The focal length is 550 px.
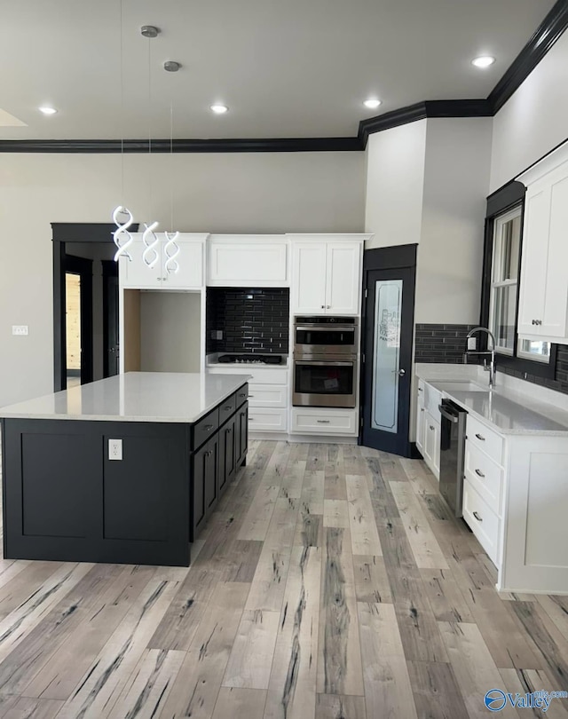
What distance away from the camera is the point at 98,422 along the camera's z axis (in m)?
3.02

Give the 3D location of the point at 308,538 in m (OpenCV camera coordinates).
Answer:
(0.16, 1.14, 3.50)

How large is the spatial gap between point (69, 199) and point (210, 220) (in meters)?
1.76

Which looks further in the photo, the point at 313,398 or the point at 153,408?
the point at 313,398

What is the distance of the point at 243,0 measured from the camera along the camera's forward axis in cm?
354

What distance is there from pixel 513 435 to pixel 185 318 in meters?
4.92

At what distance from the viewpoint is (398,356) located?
5.59 meters

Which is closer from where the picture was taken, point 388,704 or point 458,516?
point 388,704

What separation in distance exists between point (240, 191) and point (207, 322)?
1.64m

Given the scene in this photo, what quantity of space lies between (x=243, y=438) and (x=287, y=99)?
3.18 meters

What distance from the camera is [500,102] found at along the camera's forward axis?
4.89 metres

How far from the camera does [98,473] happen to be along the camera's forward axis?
305cm

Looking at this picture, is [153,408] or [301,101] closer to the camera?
[153,408]

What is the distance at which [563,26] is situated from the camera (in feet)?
11.6

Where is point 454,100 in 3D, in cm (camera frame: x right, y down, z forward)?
(159, -241, 511)

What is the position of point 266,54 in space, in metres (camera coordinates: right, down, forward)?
(-0.14, -2.38, 4.30)

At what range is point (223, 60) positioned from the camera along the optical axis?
14.5ft

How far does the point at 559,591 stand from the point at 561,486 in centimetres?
56

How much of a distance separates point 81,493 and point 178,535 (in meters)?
0.59

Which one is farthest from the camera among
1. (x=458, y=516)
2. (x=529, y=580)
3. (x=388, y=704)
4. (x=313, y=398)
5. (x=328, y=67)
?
(x=313, y=398)

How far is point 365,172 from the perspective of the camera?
20.6ft

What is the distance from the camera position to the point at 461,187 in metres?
5.25

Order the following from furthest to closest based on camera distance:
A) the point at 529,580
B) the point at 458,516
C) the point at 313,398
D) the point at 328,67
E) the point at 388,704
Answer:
1. the point at 313,398
2. the point at 328,67
3. the point at 458,516
4. the point at 529,580
5. the point at 388,704
